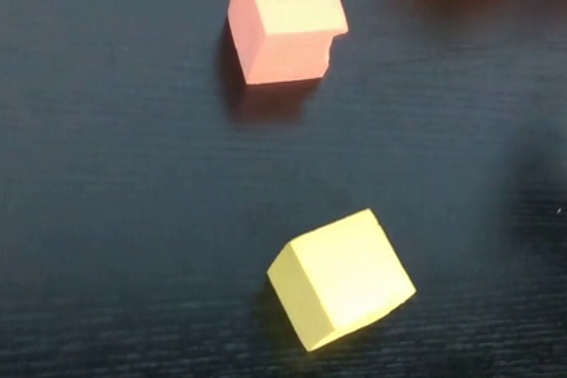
### Would a ruler show the yellow cube at (339, 276) as wider than 9.1 cm? Return a boolean.
False

### Estimate how far from the lens the yellow cube at (339, 276) is.
29.5 cm.

